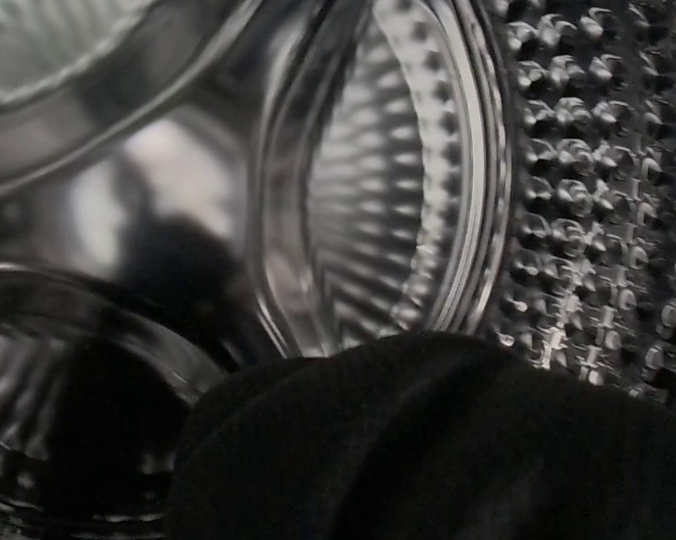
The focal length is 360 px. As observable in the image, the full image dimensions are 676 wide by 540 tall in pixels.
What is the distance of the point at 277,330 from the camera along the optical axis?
19.6 centimetres

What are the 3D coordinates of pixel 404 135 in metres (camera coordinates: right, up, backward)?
(0.046, 0.090, -0.237)

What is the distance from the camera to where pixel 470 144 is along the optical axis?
0.817ft

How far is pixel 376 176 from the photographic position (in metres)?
0.230

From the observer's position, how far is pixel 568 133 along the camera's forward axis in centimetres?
22.4

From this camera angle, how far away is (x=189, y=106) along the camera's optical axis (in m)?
0.142

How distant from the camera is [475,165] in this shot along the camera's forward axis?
256 mm

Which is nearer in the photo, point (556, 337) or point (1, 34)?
point (1, 34)

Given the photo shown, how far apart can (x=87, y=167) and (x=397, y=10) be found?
0.213 m

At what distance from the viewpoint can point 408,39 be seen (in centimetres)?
22.3

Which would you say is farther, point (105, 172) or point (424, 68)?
point (424, 68)

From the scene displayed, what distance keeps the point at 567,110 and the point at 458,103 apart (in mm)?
74

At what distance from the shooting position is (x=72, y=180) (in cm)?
12.5

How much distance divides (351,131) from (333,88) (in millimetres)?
30

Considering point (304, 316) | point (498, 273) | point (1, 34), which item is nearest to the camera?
point (1, 34)

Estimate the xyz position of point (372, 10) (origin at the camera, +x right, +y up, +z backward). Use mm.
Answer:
(27, 161, -201)

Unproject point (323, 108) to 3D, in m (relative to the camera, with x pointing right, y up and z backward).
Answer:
(-0.006, 0.084, -0.182)

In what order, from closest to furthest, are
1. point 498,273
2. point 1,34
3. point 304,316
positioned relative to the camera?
point 1,34
point 304,316
point 498,273

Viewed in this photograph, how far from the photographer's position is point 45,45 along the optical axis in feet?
0.360

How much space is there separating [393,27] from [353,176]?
10.6 cm

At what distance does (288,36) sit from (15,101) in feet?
0.419

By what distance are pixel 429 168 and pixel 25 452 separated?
0.333m

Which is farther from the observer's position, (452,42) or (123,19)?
(452,42)
